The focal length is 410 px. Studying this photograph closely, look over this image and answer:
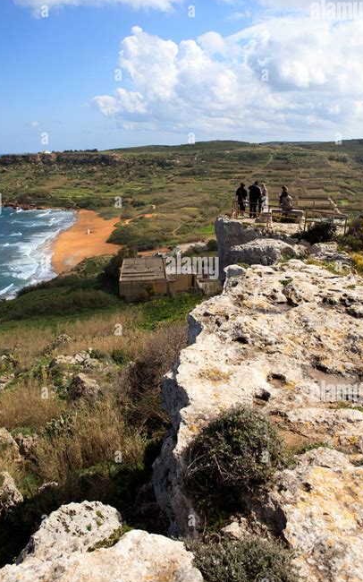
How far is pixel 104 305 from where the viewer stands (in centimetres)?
2580

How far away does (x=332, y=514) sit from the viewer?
3.75 meters

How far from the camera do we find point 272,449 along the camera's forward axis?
4257 millimetres

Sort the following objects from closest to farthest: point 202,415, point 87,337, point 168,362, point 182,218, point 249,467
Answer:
1. point 249,467
2. point 202,415
3. point 168,362
4. point 87,337
5. point 182,218

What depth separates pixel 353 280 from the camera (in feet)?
31.9

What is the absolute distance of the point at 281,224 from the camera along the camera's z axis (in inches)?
714

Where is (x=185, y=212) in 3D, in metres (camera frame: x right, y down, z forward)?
(0.66, -12.45, 64.51)

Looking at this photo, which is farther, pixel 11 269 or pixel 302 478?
pixel 11 269

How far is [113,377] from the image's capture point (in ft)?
39.4

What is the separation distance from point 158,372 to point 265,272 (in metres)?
3.63

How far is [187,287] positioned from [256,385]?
20476mm

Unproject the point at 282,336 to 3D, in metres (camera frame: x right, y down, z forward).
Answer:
(1.81, 0.81, 7.21)

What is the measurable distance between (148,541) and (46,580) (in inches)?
33.2

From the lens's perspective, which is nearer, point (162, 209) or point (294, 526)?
point (294, 526)

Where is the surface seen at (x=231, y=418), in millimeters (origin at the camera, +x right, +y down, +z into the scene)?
(541, 1384, 4408)

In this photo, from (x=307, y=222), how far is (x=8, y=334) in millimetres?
15752

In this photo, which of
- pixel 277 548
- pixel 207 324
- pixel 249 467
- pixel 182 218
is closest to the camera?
pixel 277 548

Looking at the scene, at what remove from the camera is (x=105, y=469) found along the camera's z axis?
6.78 m

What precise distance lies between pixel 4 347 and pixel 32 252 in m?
36.3

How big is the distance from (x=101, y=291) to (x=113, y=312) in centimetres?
484

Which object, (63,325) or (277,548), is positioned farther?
(63,325)

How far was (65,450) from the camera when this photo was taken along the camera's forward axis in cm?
742

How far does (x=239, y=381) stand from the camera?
5.81 meters
